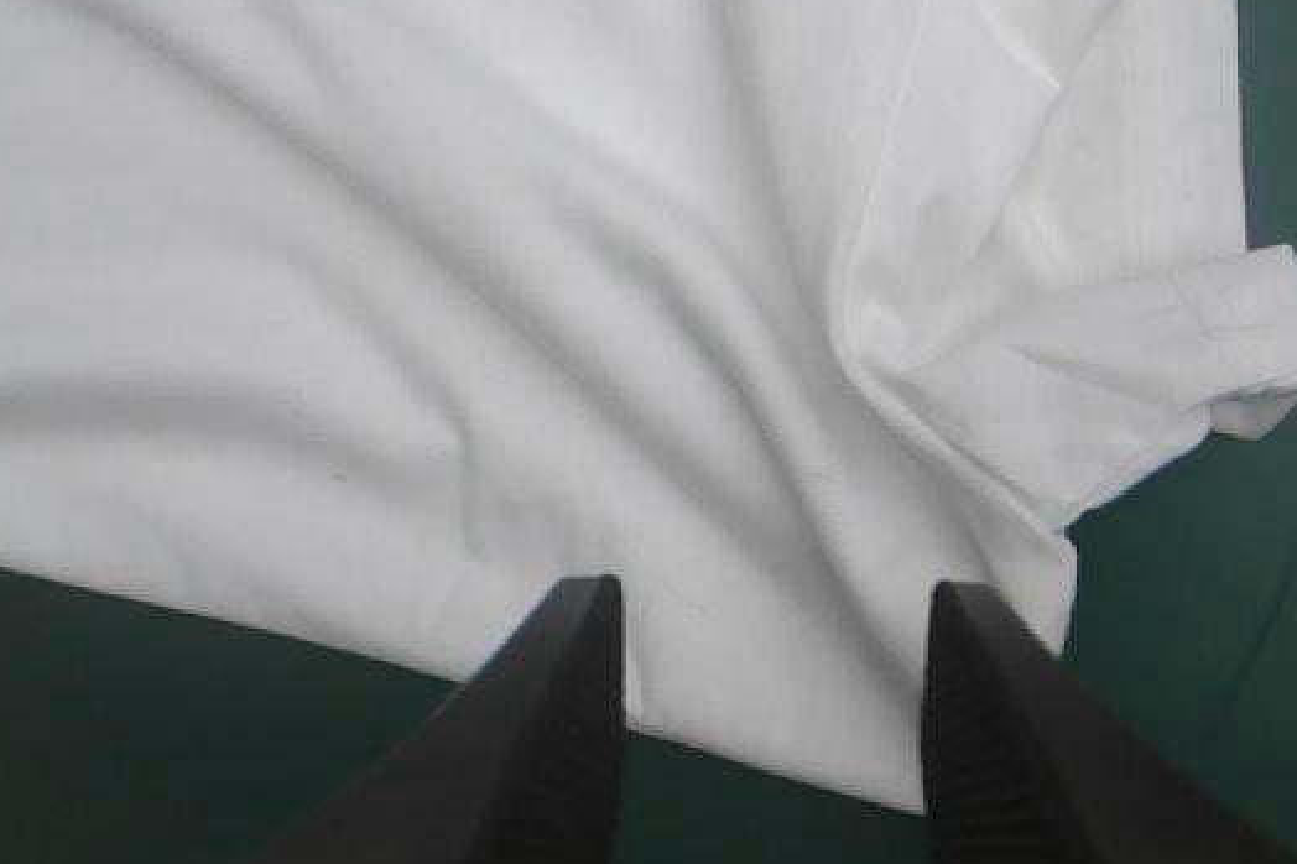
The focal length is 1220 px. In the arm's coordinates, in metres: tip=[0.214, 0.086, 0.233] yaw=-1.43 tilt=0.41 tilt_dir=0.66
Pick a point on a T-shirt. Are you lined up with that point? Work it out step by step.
T-shirt: at (466, 231)
Going straight down, the gripper lands at: (891, 508)
Gap right in the image: about -0.101 m
Gap up in the image: about 0.056 m
Image right, in the arm's axes = (cos(yaw), sin(yaw)) = (cos(-1.43), sin(-1.43)) = (0.140, -0.990)
Image up, in the arm's axes = (-sin(yaw), cos(yaw)) = (0.990, 0.140)
Move = gap right * image right + gap up * image up = -0.101 * (0.140, -0.990) + 0.056 * (0.990, 0.140) = (0.041, 0.108) m
Target = tip + move = (0.214, 0.086) + (0.041, 0.108) = (0.255, 0.194) m
Distance to move = sqrt(0.041^2 + 0.108^2) = 0.116 m
Lined up (within 0.02 m)? 0.116 >= 0.02, so no
